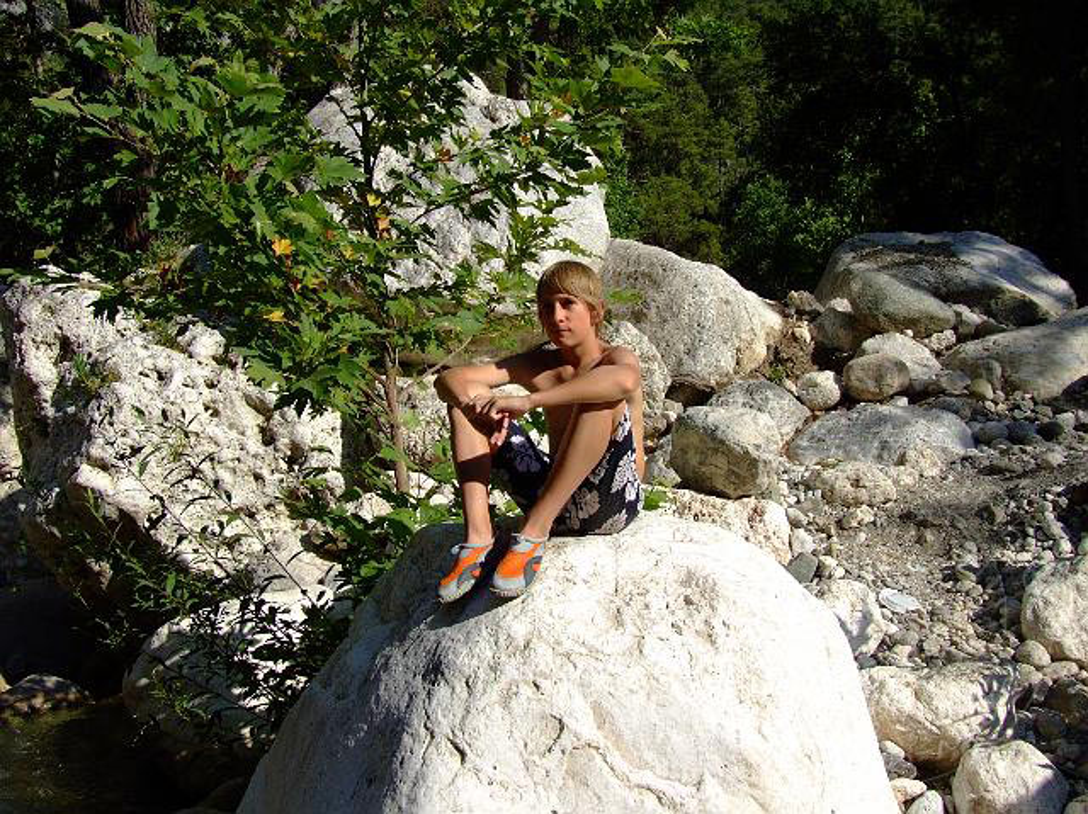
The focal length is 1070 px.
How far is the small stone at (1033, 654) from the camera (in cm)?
528.9
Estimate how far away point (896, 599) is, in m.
6.043
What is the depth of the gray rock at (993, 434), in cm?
823.0
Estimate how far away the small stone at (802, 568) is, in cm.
642.6
